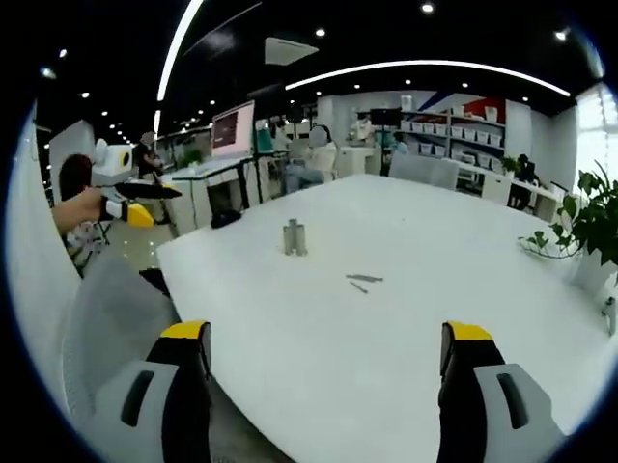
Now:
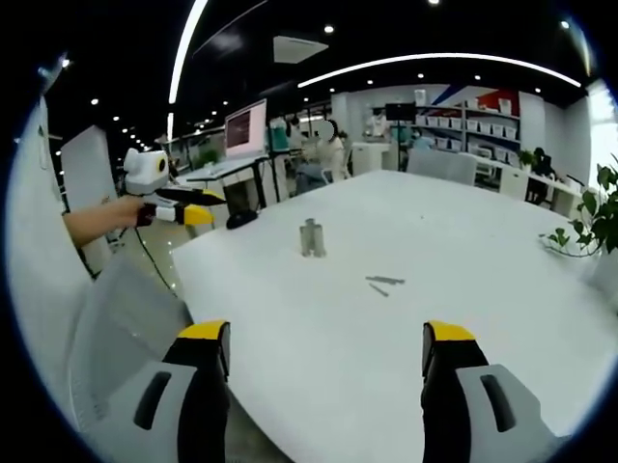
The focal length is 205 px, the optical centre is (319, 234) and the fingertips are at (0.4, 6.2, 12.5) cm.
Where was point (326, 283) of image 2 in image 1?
[308, 280]
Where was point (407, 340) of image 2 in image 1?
[390, 338]
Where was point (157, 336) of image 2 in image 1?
[144, 332]
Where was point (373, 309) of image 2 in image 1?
[353, 306]
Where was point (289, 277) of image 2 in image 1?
[272, 274]
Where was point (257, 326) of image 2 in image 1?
[240, 322]
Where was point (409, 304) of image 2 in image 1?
[390, 301]
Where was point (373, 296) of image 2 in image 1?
[353, 293]
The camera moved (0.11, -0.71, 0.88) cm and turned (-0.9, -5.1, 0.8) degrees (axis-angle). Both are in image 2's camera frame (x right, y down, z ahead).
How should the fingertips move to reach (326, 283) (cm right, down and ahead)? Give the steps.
In image 1: (308, 280)
Lens distortion: small
Without the rotation = (308, 280) rotated by (0.9, 5.1, -0.8) degrees = (327, 277)
Shift in y = 277 - 283 = -6 px, too small to triangulate
Depth ≈ 34.3 cm
Right of the camera = (x - centre x) · depth / focal length = (326 - 319) · 34.3 / 205 = 1.2 cm
Down from the camera = (y - centre y) · depth / focal length = (283 - 234) · 34.3 / 205 = 8.2 cm
Offset = (right, down, depth) - fingertips = (1.2, 8.2, 34.3) - (0.4, 6.2, 12.5) = (0.8, 2.0, 21.8) cm
Between the fingers? no
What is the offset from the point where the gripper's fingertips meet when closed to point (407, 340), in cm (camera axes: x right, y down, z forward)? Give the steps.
In image 1: (390, 338)
Lens distortion: too large to triangulate
Depth ≈ 21.9 cm
Right of the camera ≈ 11.3 cm
Down from the camera ≈ 13.6 cm
Offset = (right, down, depth) - fingertips = (11.3, 13.6, 21.9) - (0.4, 6.2, 12.5) = (10.9, 7.4, 9.4) cm
Between the fingers? no
